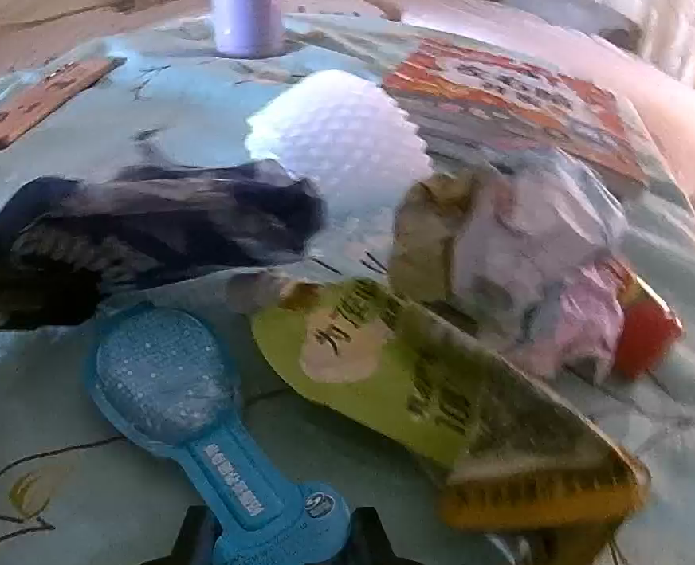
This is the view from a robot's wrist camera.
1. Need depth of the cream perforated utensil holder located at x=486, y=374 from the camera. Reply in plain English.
The camera can't see the cream perforated utensil holder from here.
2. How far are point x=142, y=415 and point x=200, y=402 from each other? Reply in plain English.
Looks like 17 mm.
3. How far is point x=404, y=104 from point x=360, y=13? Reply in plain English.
It's about 1334 mm.
